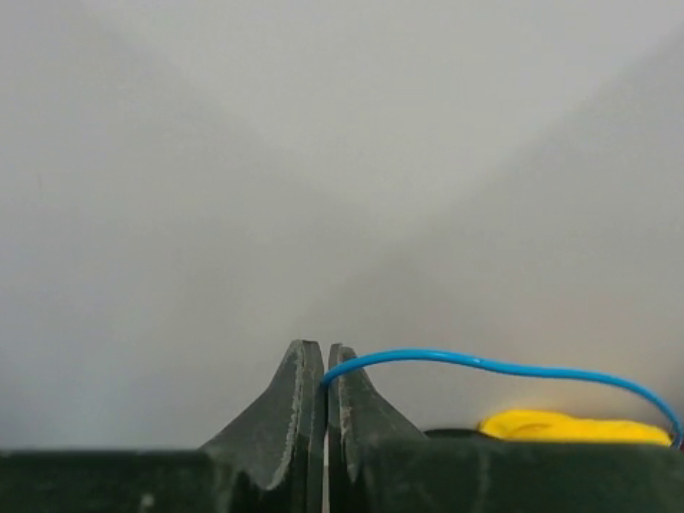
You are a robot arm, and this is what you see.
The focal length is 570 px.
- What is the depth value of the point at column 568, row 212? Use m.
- Depth: 0.674 metres.
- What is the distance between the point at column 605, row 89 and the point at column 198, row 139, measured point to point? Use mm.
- approx 426 millimetres
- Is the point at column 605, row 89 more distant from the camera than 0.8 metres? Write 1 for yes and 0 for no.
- 0
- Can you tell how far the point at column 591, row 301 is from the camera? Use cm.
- 75.1 centimetres or so.
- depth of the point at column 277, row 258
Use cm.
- 64.6 centimetres, roughly.
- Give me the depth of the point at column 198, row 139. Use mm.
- About 562 millimetres.
